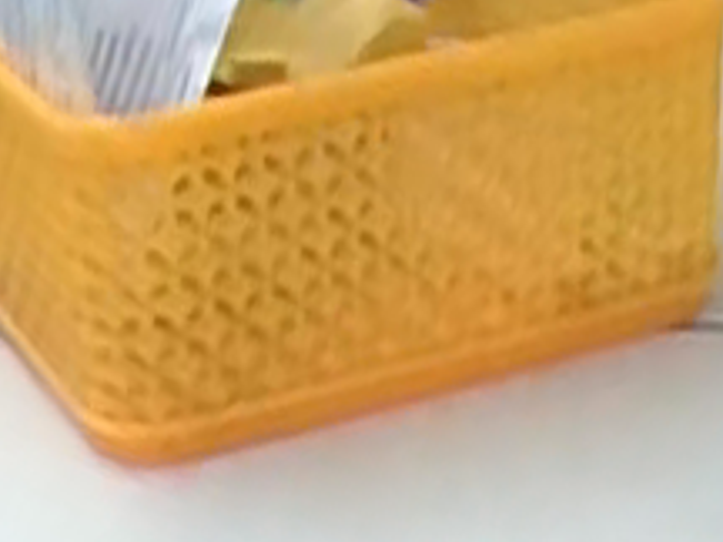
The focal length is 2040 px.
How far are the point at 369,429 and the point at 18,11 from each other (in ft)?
0.312

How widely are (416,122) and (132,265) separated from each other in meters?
0.055

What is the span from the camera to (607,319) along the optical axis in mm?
380

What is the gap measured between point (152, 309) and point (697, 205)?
10.8cm

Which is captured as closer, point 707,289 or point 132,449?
point 132,449

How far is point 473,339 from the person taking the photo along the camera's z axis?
36.7 centimetres

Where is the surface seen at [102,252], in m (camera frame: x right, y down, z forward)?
(-0.043, -0.003, 0.334)

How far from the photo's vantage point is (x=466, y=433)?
35.7 cm

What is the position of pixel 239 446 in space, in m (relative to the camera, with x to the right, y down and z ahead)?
(-0.021, 0.030, 0.353)

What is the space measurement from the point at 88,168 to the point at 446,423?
80 millimetres

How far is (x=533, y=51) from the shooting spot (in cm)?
35.1

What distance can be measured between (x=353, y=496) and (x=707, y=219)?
89mm

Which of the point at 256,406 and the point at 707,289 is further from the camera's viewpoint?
the point at 707,289

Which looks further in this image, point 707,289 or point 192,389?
point 707,289

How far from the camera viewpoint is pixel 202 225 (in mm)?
335

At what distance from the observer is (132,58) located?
0.365m

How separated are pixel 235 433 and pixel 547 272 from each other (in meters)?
0.064

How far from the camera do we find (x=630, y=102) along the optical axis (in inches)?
14.23

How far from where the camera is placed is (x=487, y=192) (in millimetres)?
358

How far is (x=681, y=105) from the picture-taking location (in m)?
0.368

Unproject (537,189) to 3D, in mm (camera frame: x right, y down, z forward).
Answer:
(31, -14, 362)
